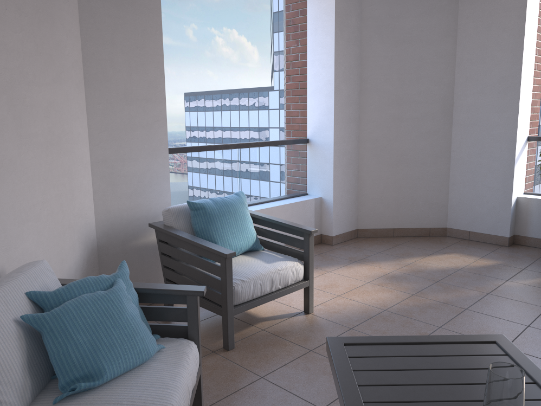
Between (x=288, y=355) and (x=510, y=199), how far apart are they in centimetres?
323

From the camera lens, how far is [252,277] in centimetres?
291

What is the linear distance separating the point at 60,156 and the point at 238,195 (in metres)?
1.21

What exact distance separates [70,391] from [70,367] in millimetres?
79

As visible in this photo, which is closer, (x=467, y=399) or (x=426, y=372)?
(x=467, y=399)

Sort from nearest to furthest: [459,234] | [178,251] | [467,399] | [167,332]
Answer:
[467,399]
[167,332]
[178,251]
[459,234]

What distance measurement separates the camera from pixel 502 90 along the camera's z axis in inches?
186

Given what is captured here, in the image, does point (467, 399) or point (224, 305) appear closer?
point (467, 399)

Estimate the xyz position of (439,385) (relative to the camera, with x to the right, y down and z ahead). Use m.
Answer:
(0.56, 0.60, 1.58)

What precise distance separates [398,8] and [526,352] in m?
3.56

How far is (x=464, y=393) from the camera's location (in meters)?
1.54

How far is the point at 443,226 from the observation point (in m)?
5.32

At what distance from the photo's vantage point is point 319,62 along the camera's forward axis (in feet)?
15.8

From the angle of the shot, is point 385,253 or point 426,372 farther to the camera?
point 385,253

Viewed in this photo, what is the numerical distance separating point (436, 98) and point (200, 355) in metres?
3.99

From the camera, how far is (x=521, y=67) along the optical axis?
4.58 m

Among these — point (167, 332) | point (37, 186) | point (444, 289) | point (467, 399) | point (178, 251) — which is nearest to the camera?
point (467, 399)

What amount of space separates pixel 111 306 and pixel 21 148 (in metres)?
0.92

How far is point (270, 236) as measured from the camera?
3.52m

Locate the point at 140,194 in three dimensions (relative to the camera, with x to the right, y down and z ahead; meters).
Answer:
(-0.90, -0.06, 3.34)

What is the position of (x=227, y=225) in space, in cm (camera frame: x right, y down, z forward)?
(-29, 15, 318)

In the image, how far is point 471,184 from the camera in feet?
16.6

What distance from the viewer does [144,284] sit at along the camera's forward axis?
214 centimetres
